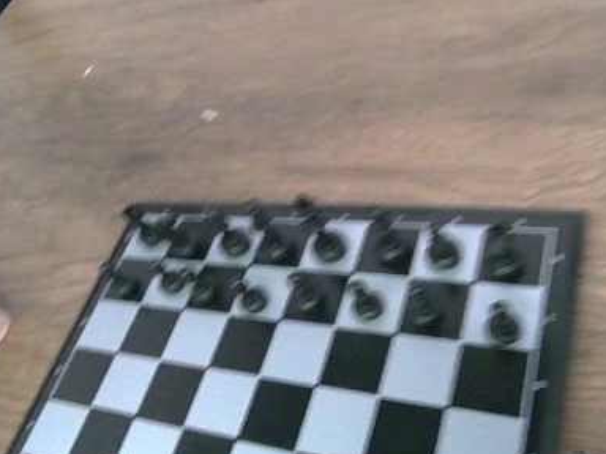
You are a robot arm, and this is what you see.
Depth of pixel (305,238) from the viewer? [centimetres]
34.7 cm
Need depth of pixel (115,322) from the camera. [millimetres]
364 mm
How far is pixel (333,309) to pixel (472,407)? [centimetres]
8.7 cm
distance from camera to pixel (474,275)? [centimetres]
29.2 cm
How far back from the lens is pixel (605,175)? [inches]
12.5 in
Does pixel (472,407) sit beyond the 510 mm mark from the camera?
no
